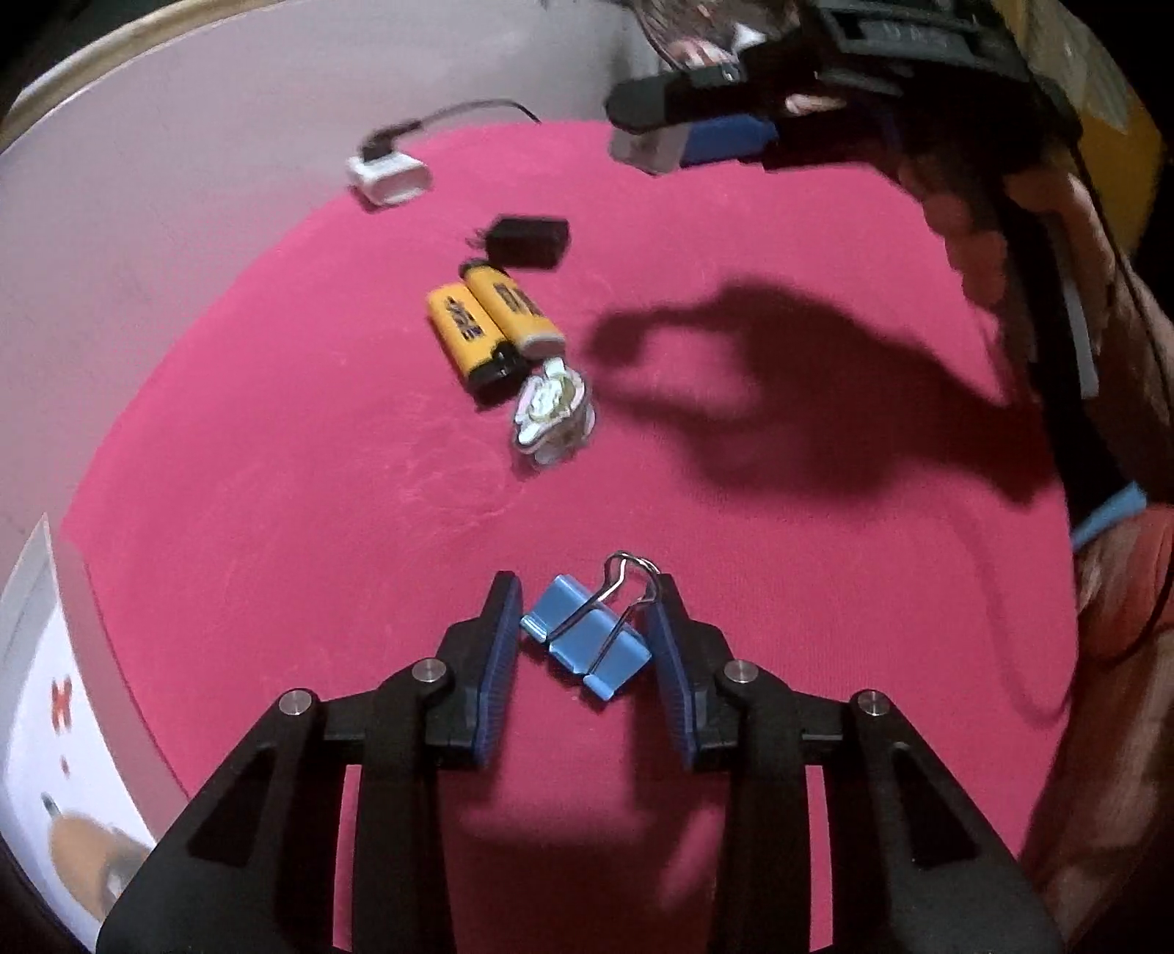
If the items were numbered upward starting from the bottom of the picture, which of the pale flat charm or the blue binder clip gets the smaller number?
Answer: the blue binder clip
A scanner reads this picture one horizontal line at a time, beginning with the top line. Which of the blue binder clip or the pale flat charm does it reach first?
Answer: the pale flat charm
